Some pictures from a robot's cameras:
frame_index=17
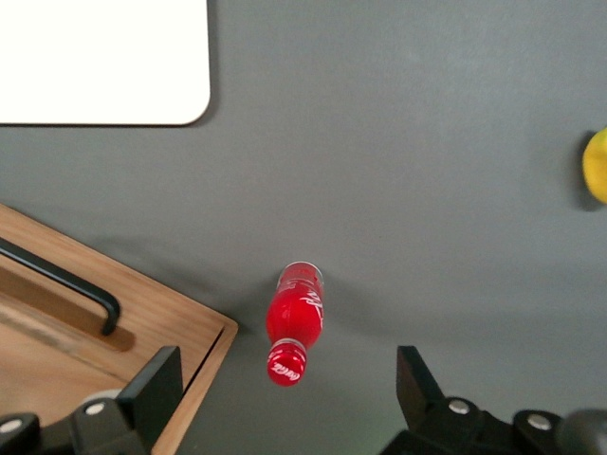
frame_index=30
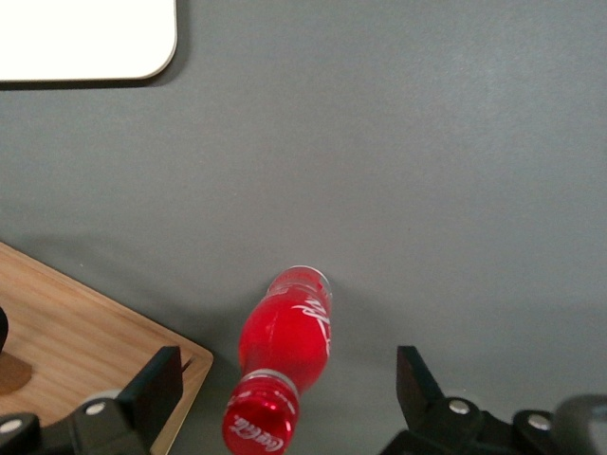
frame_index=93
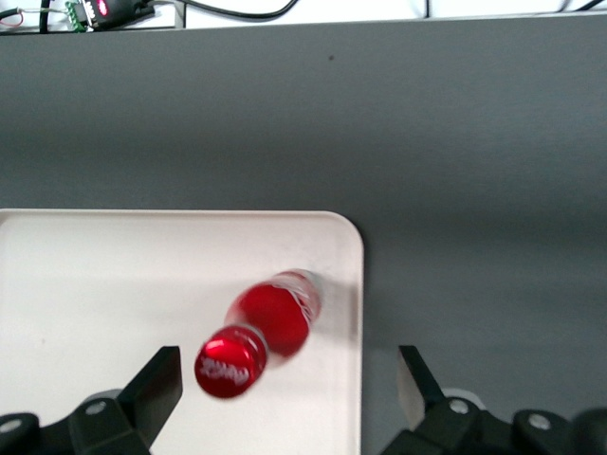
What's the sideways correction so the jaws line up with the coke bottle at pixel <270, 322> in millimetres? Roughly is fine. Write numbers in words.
Eleven millimetres left

